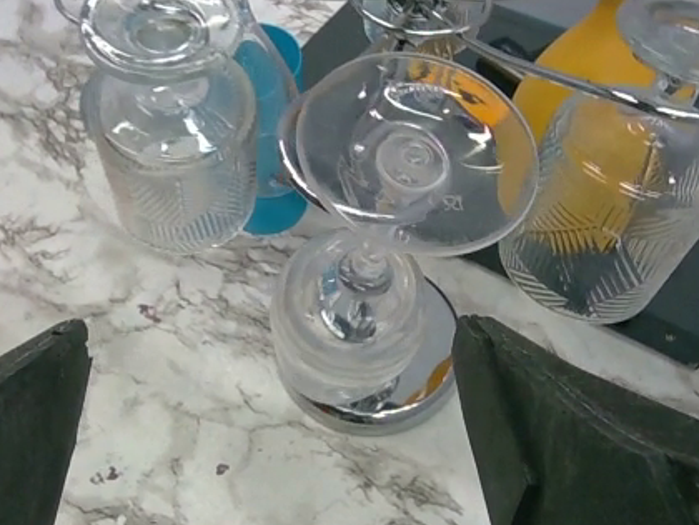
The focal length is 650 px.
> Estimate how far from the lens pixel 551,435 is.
Measured from the camera, pixel 551,435 is 98 mm away.
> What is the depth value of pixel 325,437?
Pixel 325,437 appears at a camera distance of 487 mm.
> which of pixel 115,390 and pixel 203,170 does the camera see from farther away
Between pixel 115,390 and pixel 203,170, the greater distance from the camera belongs to pixel 115,390.
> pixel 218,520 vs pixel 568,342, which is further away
Seen from the camera, of pixel 218,520 and pixel 568,342 the further one is pixel 568,342.
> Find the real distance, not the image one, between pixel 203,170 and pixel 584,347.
Pixel 203,170 and pixel 584,347 sit about 388 mm from each other.
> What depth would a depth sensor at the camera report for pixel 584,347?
The z-distance from the camera to pixel 584,347 is 534 mm.
